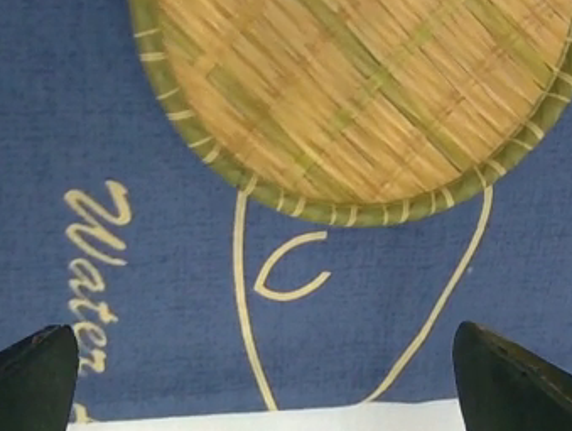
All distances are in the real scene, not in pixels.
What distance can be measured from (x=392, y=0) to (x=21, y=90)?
0.466 feet

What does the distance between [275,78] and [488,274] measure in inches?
5.44

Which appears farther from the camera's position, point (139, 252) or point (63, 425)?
point (139, 252)

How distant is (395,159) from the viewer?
0.267 metres

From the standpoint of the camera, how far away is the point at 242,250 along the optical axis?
0.279 metres

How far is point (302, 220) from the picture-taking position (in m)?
0.280

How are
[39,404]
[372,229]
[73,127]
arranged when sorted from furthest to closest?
[372,229] > [73,127] > [39,404]

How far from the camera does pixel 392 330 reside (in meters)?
0.306

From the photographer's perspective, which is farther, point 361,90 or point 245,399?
point 245,399

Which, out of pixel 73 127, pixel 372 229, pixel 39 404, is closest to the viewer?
pixel 39 404

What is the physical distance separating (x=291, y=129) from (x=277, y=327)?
0.300ft

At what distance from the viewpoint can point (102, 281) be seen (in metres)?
0.270

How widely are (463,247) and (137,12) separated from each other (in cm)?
17.2

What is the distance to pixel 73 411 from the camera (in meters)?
0.280

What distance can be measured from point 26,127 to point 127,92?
0.040 meters

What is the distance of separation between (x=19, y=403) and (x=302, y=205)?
0.158m

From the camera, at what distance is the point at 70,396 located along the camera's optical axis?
14.3 centimetres

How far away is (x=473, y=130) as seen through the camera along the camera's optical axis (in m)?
0.270

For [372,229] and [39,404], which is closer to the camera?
[39,404]

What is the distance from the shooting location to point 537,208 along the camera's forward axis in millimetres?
303

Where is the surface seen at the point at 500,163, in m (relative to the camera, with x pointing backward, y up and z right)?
(-0.269, 0.021, 0.086)

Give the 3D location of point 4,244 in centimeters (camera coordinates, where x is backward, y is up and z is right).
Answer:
(-25.6, -1.1, -11.2)

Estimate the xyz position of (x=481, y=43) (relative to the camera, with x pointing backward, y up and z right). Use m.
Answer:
(-0.263, 0.067, 0.076)
